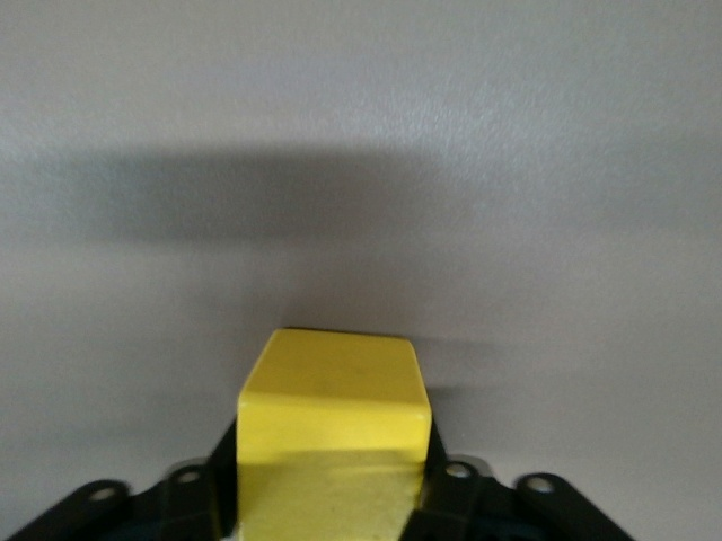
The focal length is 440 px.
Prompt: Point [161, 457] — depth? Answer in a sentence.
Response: Measured from the camera, point [161, 457] is 17cm away.

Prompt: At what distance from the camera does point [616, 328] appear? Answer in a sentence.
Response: From the lens, point [616, 328] is about 16cm away.

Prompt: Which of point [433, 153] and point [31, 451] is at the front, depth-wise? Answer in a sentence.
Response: Of the two, point [433, 153] and point [31, 451], the one nearest the camera is point [433, 153].

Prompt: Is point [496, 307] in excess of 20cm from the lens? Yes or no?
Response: No

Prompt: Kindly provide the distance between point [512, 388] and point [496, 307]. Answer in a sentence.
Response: The 3D distance between point [512, 388] and point [496, 307] comes to 3cm.

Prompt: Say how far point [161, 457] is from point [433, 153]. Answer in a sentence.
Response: Taking depth into account, point [161, 457] and point [433, 153] are 15cm apart.

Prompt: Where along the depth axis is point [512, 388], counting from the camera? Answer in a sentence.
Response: Measured from the camera, point [512, 388] is 16cm away.

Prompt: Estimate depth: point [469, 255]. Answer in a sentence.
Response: The range from the camera to point [469, 255] is 15cm.

